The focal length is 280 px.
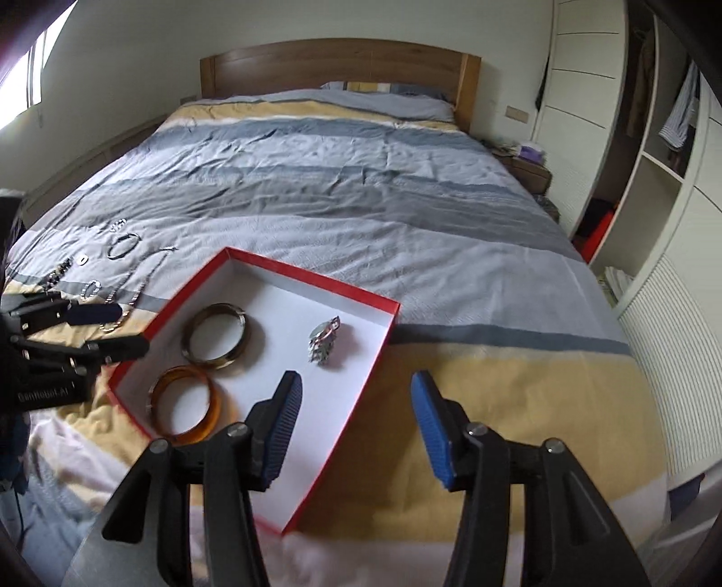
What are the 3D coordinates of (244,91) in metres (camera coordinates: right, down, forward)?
(-0.760, -1.432, 1.343)

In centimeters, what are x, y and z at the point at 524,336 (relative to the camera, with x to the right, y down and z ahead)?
(17.8, 3.5, 25.6)

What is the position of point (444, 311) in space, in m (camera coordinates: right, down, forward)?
(0.090, 0.007, 0.277)

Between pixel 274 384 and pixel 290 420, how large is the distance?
0.469 ft

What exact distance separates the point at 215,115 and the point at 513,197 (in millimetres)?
1485

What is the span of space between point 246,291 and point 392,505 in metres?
0.254

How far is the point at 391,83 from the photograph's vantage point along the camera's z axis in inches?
50.06

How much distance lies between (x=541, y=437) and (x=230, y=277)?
36.5 cm

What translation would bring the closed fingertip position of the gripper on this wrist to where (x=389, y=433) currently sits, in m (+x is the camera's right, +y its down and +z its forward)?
(0.023, 0.062, 0.066)

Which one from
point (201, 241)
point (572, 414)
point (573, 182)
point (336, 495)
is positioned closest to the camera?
point (336, 495)

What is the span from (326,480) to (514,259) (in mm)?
367

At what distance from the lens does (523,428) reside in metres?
0.190

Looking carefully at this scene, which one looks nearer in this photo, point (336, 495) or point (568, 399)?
point (336, 495)

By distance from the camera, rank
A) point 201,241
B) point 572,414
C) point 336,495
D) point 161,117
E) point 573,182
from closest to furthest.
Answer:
point 336,495
point 572,414
point 201,241
point 573,182
point 161,117

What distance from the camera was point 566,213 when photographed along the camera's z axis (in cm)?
112.4

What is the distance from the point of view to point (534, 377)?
223 millimetres

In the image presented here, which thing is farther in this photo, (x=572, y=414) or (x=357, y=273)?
(x=357, y=273)

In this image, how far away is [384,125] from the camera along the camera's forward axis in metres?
0.983

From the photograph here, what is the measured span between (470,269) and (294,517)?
1.058ft

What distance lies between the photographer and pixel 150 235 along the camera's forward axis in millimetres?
372

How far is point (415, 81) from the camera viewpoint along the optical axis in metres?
1.252

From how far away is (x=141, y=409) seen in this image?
7.40 inches

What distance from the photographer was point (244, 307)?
0.277 meters

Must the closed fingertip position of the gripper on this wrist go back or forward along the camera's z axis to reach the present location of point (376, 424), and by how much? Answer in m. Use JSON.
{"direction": "forward", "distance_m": 0.071}

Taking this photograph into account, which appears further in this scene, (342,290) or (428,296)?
(428,296)

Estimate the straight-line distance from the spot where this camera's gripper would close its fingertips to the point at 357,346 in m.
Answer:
0.124

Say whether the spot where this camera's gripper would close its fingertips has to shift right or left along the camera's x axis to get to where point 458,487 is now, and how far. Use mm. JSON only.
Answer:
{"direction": "right", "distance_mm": 26}
